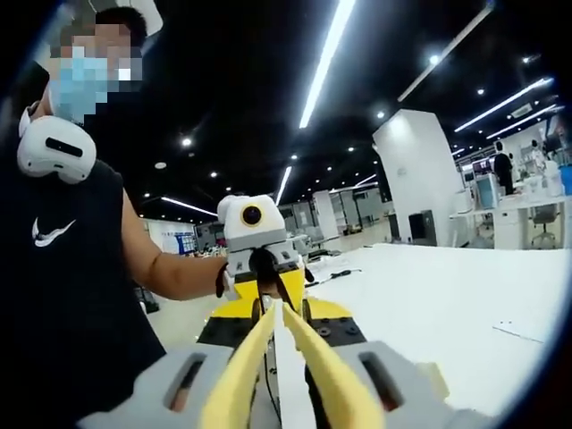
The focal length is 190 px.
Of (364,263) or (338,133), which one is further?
(338,133)

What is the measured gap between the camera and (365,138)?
3.55m

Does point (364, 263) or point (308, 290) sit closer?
point (308, 290)

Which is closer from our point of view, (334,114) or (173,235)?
(334,114)

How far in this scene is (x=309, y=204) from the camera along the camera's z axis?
5.59 meters

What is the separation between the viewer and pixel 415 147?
2.27m

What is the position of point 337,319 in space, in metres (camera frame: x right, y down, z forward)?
(0.027, 0.050, 0.080)

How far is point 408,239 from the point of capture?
2792mm

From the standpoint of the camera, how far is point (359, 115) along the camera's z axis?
2.74 m

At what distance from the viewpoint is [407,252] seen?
1.16m

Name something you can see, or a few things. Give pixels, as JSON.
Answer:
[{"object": "cable", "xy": [335, 276]}, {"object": "small scrap", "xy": [514, 331]}]

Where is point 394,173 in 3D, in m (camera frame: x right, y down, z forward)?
(2.025, -0.784, 2.928)

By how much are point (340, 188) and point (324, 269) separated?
4310 mm

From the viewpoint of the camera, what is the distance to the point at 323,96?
88.06 inches

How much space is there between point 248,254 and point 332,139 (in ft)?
12.45

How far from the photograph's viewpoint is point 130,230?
0.31 meters

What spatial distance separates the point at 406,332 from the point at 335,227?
204.12 inches

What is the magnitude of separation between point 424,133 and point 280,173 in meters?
3.42
